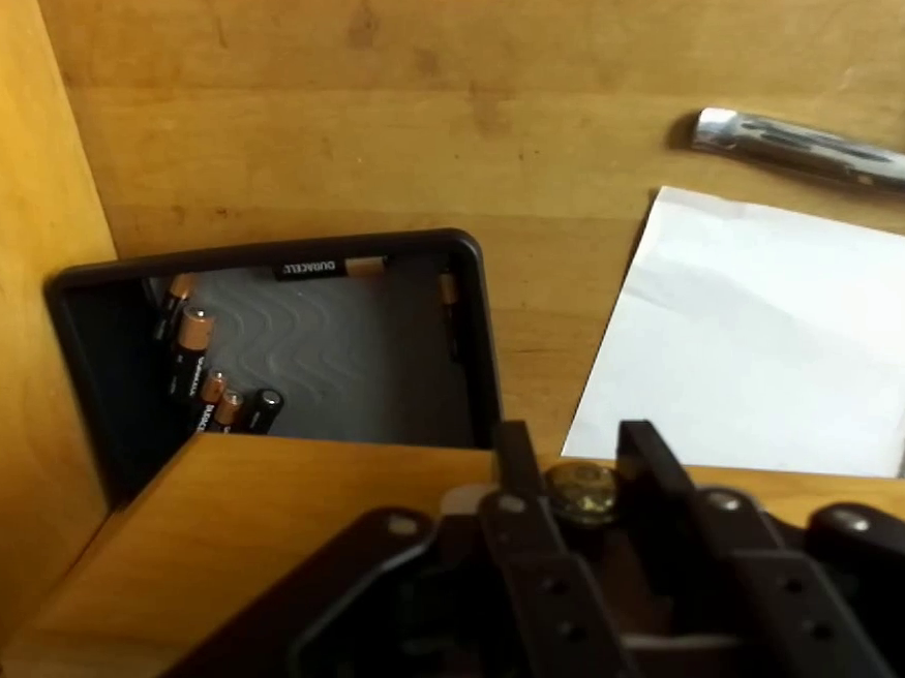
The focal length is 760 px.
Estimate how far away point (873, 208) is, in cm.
29.3
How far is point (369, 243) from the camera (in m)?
0.275
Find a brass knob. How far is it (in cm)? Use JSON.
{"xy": [582, 494], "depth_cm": 15.3}
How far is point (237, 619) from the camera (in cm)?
9.9
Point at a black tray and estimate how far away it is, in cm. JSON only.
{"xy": [262, 251], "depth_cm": 27.9}
